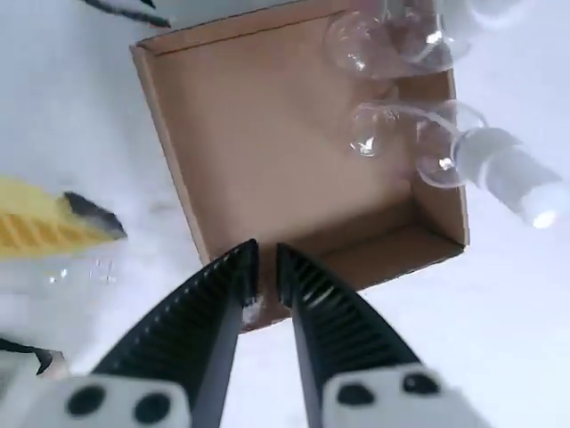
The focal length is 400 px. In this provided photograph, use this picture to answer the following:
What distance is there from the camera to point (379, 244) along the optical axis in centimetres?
29.7

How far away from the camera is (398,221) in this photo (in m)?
0.307

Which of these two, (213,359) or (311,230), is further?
(311,230)

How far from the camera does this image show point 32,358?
0.858ft

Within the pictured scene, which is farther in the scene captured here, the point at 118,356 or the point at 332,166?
the point at 332,166

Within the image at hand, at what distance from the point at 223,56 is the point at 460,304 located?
0.257m

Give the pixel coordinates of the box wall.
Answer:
[170,152]

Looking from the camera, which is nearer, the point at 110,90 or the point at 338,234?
the point at 110,90

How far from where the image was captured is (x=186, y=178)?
0.865 feet

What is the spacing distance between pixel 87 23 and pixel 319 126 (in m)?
0.150

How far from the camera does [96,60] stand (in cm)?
23.1

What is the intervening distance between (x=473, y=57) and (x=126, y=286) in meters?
0.287

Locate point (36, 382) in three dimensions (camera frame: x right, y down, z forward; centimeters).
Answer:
(-15.8, 11.2, 26.1)

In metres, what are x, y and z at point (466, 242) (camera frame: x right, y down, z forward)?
(0.121, 0.022, 0.264)

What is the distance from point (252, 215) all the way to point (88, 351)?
0.480 feet

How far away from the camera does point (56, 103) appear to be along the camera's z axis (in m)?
0.232

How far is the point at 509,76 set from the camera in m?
0.294

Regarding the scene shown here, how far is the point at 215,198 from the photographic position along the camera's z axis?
0.892 ft
